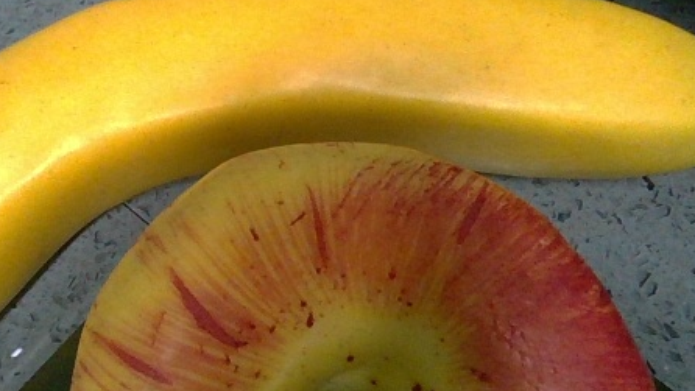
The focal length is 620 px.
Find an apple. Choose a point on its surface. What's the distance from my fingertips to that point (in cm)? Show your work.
Where the fingertips would meet: pixel (313, 310), depth ≈ 10.2 cm
Apple: pixel (370, 340), depth ≈ 6.4 cm
Ahead = object depth - fingertip depth = 6.4 - 10.2 = -3.8 cm
Right of the fingertips ≈ 0.2 cm
Down from the fingertips ≈ -0.5 cm
Straight-line distance = √(ahead² + right² + down²) = √((-3.8)² + 0.2² + (-0.5)²) = 3.8 cm
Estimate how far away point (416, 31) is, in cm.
11.5
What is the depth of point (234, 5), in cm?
12.0
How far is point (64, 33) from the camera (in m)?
0.12
